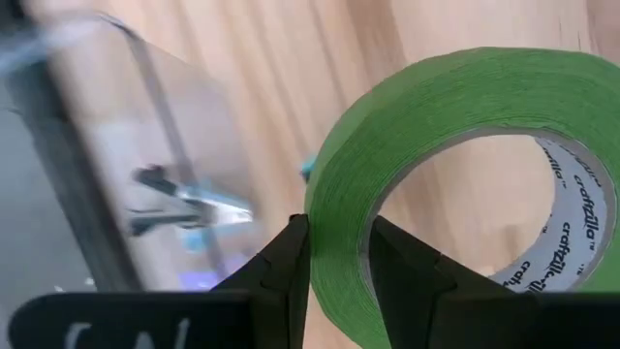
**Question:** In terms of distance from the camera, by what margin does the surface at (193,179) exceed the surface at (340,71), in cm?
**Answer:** The depth of the surface at (193,179) exceeds that of the surface at (340,71) by 3.4cm.

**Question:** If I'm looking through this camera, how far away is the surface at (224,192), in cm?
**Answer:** The camera is separated from the surface at (224,192) by 25.2cm.

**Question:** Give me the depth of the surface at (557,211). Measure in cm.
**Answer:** Looking through the camera, the surface at (557,211) is about 11.8cm away.

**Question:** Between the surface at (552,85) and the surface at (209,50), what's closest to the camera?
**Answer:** Weighing the surface at (552,85) against the surface at (209,50) for camera distance, the nearer is the surface at (552,85).

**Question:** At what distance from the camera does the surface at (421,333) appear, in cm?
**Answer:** Relative to the camera, the surface at (421,333) sits at a depth of 6.6cm.

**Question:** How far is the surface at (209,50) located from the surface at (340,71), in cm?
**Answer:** A string stretched from the surface at (209,50) to the surface at (340,71) would measure 10.0cm.

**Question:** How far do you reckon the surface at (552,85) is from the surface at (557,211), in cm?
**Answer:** The estimated distance from the surface at (557,211) to the surface at (552,85) is 5.8cm.

